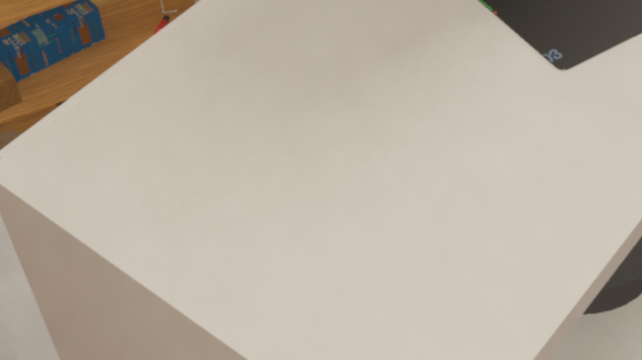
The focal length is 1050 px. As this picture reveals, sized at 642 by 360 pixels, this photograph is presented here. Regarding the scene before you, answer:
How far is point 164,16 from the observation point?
2.149 metres

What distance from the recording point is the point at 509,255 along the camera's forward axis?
323 millimetres

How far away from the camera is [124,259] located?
32.5cm

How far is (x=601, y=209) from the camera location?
0.334 metres

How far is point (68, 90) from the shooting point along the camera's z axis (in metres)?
2.030

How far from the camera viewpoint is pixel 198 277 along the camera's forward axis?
320mm

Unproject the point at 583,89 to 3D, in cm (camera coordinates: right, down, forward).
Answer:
(9.3, -3.2, 37.0)

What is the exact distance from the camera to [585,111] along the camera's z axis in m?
0.363

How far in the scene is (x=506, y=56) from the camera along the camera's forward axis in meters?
0.383

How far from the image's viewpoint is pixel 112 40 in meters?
2.123
